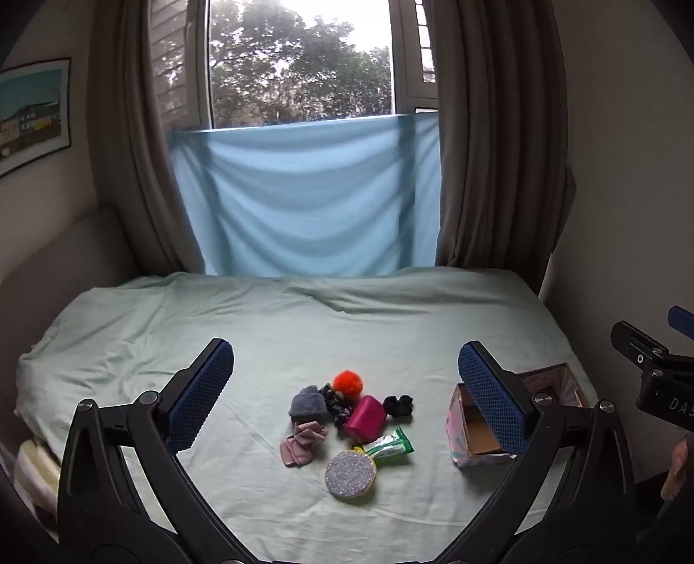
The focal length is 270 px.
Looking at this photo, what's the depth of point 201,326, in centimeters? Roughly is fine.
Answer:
Somewhere near 83 centimeters.
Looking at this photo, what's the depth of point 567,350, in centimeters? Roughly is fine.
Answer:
Somewhere near 58 centimeters.
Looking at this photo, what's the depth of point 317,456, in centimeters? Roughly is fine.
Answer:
Somewhere near 47 centimeters.
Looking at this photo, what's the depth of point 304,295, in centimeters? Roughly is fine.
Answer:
Somewhere near 96 centimeters.
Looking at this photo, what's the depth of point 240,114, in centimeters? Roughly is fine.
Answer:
Somewhere near 98 centimeters.
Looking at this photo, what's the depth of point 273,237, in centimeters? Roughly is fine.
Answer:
Somewhere near 123 centimeters.
